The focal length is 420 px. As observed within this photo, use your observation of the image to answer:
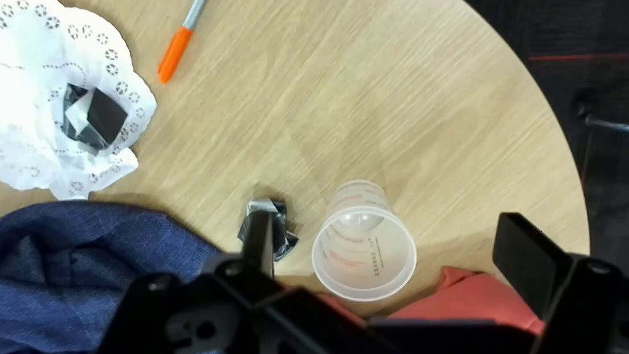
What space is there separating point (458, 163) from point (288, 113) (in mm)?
192

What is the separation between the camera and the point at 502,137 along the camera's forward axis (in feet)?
1.45

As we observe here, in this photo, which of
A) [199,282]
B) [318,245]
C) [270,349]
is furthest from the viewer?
[318,245]

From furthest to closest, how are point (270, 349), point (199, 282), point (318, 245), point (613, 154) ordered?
point (613, 154), point (318, 245), point (199, 282), point (270, 349)

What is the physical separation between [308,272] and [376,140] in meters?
0.18

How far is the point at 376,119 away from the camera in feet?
1.45

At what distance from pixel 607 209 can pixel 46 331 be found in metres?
1.52

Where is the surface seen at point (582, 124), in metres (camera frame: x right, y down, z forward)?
(0.788, -0.154, 1.247)

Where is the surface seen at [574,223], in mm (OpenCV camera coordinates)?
(290, 52, 473)

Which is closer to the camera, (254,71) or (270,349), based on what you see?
(270,349)

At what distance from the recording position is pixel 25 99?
0.43 metres

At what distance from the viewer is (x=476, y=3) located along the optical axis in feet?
3.75

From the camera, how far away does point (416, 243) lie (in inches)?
19.27

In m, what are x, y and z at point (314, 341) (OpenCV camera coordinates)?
(0.000, 0.033, 0.082)

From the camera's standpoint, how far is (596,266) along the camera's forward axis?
0.12 meters

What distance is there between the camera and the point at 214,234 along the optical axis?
1.629 ft

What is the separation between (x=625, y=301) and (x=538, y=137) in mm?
370

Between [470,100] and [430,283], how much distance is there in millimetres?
222

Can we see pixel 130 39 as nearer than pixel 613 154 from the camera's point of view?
Yes

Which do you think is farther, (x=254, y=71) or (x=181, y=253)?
(x=181, y=253)

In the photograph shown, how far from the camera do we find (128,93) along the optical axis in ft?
1.44

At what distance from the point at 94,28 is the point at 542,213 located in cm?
51.4

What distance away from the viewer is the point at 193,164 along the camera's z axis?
0.47 metres
